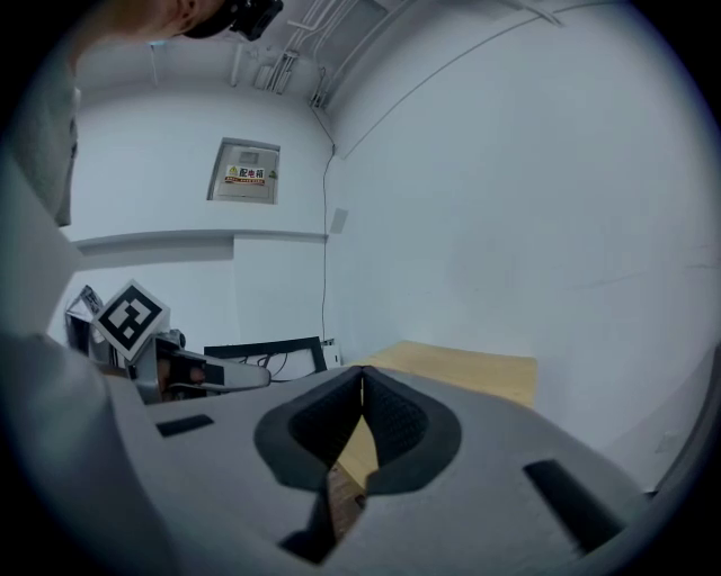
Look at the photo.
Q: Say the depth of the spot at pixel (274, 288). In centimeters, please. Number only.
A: 102.7
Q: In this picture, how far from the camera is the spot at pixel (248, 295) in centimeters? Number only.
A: 93.0
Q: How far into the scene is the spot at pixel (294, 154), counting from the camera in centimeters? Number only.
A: 110.0
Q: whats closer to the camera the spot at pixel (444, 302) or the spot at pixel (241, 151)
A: spot at pixel (444, 302)
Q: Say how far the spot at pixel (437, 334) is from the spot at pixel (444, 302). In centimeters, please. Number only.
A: 15.2
